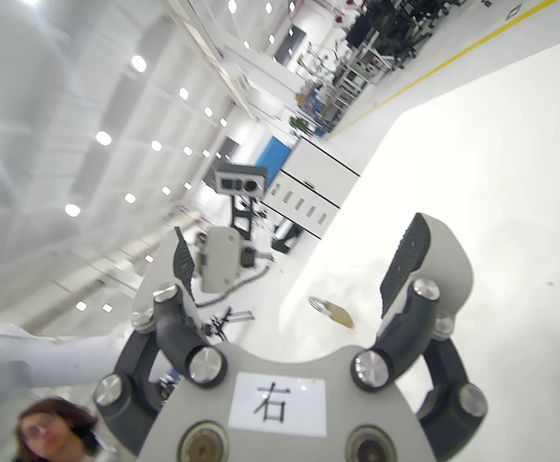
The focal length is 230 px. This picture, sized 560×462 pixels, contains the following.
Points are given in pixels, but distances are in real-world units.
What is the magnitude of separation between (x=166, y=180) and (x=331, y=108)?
14.738 ft

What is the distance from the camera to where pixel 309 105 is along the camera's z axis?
5.383 metres

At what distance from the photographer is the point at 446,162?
278 mm

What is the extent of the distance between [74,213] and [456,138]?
15.928 ft

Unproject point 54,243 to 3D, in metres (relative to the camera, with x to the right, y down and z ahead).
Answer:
(-3.678, 0.218, 3.445)

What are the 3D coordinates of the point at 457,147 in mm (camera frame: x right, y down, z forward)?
(230, -106, 269)

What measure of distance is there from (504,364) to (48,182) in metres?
4.309

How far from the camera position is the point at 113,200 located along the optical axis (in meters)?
4.107

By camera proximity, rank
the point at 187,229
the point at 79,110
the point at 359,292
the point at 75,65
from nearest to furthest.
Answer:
the point at 359,292 → the point at 75,65 → the point at 79,110 → the point at 187,229

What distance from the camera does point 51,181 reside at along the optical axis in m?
2.838

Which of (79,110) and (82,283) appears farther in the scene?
(82,283)

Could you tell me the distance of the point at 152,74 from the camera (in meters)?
3.193

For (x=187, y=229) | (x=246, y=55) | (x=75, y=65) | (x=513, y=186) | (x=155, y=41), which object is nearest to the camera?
(x=513, y=186)

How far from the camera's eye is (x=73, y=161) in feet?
9.765

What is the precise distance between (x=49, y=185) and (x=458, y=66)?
16.632 feet

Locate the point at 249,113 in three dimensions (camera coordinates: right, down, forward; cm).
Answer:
(-76.2, -310.7, 569.8)

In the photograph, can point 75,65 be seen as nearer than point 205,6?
Yes

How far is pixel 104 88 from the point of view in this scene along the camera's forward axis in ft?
8.843

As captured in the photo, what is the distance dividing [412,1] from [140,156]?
539.3 centimetres

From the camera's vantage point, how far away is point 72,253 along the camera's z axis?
390.8 cm

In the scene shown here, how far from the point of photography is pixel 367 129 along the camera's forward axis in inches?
137.66

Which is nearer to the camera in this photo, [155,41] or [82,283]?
[155,41]

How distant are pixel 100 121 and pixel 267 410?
4.189 metres
